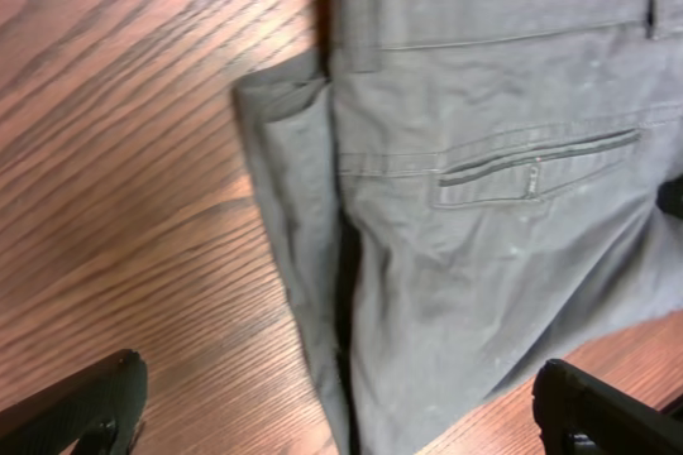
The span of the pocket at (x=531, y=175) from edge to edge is 0.03m.
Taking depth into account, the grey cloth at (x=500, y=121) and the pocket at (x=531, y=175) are 0.04m apart.
